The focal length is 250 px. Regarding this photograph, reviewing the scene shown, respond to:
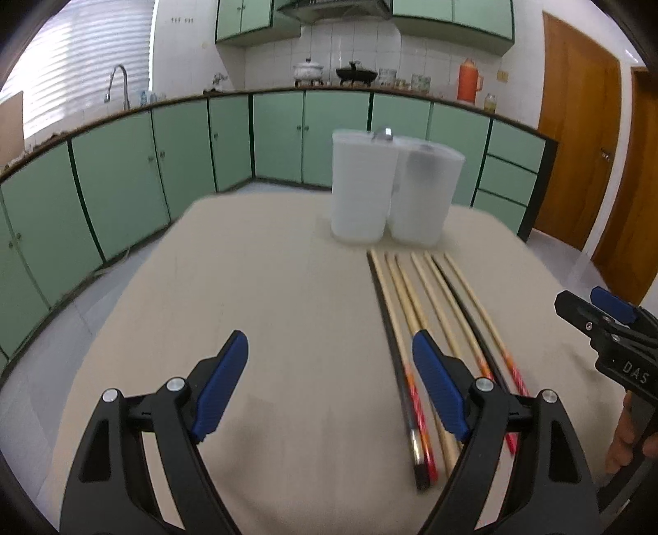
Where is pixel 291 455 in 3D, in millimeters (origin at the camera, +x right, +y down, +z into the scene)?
(-23, 106, 116)

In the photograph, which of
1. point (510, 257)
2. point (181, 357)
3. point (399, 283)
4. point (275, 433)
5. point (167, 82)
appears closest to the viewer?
point (275, 433)

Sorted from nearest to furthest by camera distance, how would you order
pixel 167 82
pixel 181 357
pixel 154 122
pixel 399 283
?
pixel 181 357
pixel 399 283
pixel 154 122
pixel 167 82

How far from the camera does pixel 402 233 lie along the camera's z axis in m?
0.30

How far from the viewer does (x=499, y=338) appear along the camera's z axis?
0.18 metres

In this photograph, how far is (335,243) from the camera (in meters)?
0.29

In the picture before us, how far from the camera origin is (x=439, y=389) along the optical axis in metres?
0.08

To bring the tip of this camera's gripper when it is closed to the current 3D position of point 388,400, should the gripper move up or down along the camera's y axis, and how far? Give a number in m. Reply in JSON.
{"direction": "down", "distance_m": 0.050}

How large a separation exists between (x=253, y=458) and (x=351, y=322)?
128 millimetres

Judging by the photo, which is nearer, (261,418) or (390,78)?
(261,418)

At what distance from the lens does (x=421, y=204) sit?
0.27 meters

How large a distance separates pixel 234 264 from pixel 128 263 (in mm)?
1230

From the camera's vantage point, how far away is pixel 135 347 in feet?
0.52

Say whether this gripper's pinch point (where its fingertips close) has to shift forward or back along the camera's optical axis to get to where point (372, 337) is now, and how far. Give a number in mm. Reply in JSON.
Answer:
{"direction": "forward", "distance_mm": 59}

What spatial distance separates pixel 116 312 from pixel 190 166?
1.44m

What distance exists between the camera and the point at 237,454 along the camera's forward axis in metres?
0.11

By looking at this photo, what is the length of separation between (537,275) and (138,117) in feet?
5.11

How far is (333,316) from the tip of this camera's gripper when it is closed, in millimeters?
75

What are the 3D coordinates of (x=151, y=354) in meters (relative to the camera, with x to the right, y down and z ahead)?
(-0.143, 0.067, 0.157)

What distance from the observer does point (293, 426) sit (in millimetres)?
131

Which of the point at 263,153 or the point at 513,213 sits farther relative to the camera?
the point at 263,153

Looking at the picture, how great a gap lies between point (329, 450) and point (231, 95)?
1.93 metres

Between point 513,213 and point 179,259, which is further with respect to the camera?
point 513,213

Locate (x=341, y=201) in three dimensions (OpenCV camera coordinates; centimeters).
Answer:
(1.2, -7.6, 27.2)

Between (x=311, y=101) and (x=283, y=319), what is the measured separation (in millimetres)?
1658

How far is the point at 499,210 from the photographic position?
4.266 feet

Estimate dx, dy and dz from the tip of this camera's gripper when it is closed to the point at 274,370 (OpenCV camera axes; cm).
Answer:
(-3.9, 3.4, 3.1)
